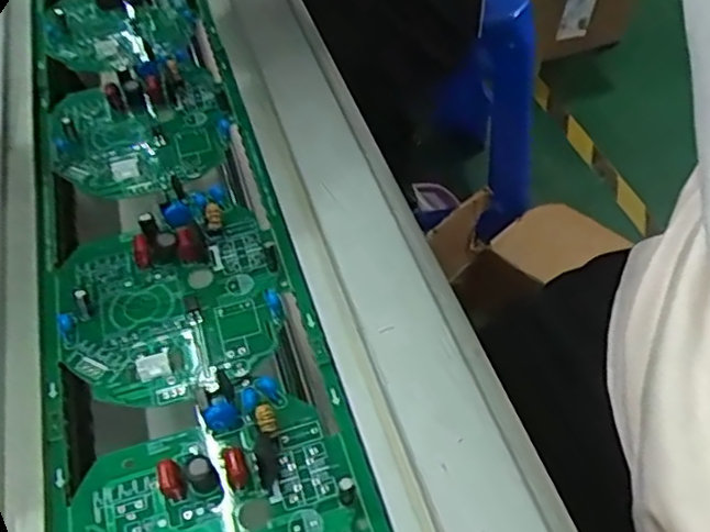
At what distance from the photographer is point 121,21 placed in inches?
14.59

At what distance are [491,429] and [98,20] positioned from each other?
1.011 ft

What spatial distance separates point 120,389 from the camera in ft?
0.765

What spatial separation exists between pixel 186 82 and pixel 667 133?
1.260 meters

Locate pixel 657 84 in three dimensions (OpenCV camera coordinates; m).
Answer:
(0.637, -0.382, 1.449)

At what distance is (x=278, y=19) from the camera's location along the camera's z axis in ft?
1.257

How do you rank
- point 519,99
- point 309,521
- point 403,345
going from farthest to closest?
1. point 519,99
2. point 403,345
3. point 309,521

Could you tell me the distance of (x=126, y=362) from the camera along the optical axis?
0.786 feet

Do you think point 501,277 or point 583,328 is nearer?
point 583,328

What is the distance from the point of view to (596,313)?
0.458m

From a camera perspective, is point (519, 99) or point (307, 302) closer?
point (307, 302)

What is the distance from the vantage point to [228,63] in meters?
0.351

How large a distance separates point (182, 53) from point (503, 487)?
26.2 centimetres

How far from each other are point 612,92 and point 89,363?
1422 mm

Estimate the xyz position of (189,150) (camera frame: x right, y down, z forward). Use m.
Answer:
(-0.075, -0.052, 0.311)

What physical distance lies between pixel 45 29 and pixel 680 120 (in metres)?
1.302

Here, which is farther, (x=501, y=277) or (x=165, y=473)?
(x=501, y=277)

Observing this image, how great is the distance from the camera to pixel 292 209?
27.0 centimetres

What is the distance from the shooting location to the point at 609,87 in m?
1.466

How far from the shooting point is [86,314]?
0.252 metres

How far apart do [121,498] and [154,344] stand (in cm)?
5.5

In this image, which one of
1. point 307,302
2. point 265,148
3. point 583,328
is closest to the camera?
point 307,302

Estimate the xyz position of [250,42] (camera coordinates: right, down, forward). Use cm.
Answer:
(-5.5, -11.7, 36.1)
